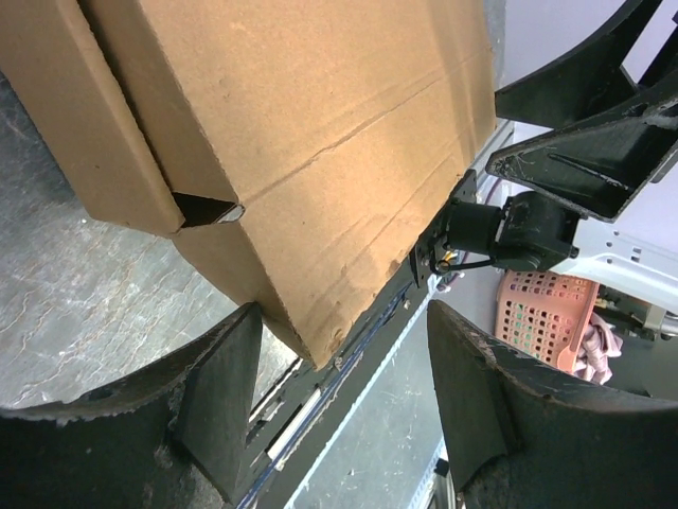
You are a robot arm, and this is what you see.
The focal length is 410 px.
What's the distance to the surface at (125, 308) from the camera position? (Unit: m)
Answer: It's about 0.206 metres away.
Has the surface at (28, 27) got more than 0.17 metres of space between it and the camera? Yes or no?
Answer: No
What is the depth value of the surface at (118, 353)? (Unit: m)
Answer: Approximately 0.208 metres.
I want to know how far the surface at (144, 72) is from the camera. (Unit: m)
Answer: 0.098 metres from the camera.
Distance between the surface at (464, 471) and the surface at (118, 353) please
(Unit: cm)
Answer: It's about 18.1 centimetres.
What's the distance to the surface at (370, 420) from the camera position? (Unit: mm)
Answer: Looks like 469 millimetres.
